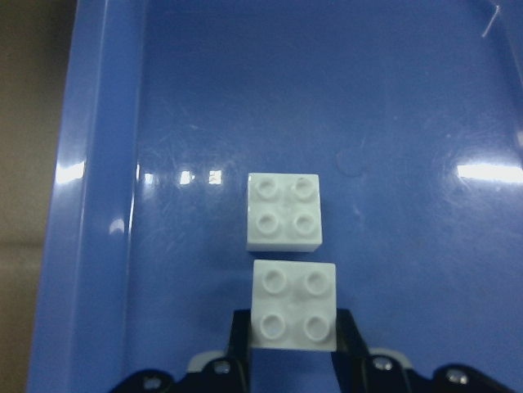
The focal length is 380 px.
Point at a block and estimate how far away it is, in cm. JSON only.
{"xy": [292, 309], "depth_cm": 14.1}
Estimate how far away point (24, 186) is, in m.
0.180
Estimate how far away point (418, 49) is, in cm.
22.1
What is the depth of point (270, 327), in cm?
13.8
